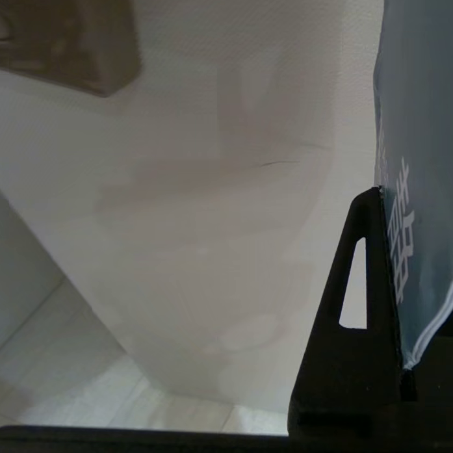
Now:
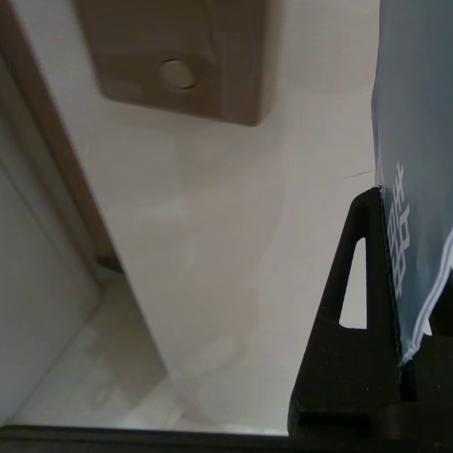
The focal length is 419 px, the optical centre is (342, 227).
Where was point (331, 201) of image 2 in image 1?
[234, 196]
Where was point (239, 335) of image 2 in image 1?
[178, 321]
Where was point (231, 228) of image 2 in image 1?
[135, 214]
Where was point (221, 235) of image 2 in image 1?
[127, 220]
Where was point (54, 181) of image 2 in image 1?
hidden
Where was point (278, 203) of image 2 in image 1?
[177, 192]
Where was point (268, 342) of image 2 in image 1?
[208, 330]
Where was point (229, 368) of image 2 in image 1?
[178, 350]
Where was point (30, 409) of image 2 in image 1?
out of view
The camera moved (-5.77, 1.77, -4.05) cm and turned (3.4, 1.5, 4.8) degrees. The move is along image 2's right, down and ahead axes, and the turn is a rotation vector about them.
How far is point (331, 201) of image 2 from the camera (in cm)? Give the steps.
In image 1: (234, 196)
Lens distortion: small
Without the rotation = (234, 196) rotated by (-3.4, -1.5, -4.8) degrees = (221, 230)
Shift in x = 221 - 331 = -110 px
Pixels from centre = 221 - 342 = -121 px
Depth = (focal length × move right - pixels from centre × move ahead) / shift = (419 × (-5.77) - (-121) × (-4.05)) / (-110) = (-2417.63 - 490.05) / (-110) = -2907.68 / (-110) = 26.4 cm
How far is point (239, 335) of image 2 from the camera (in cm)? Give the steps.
In image 1: (178, 321)
Lens distortion: small
Without the rotation = (178, 321) rotated by (-3.4, -1.5, -4.8) degrees = (172, 363)
Shift in x = 172 - 239 = -67 px
Pixels from centre = 172 - 342 = -170 px
Depth = (focal length × move right - pixels from centre × move ahead) / shift = (419 × (-5.77) - (-170) × (-4.05)) / (-67) = (-2417.63 - 688.5) / (-67) = -3106.13 / (-67) = 46.4 cm
